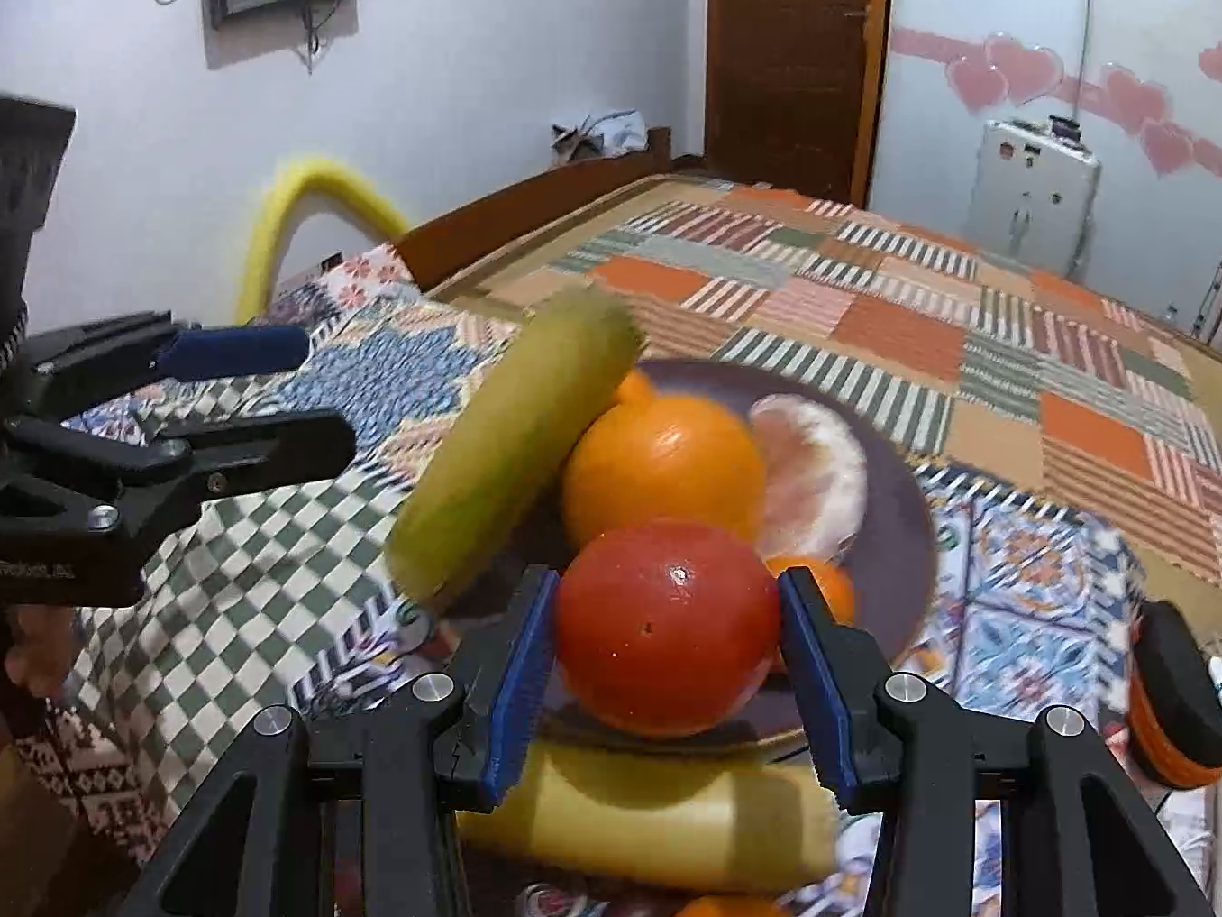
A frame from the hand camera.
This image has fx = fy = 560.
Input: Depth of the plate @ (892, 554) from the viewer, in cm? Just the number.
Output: 19.0
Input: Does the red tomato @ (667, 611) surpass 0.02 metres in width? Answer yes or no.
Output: yes
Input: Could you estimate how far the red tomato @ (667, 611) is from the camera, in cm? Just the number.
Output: 9.7
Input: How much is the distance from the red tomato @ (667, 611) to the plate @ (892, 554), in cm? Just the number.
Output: 12.5
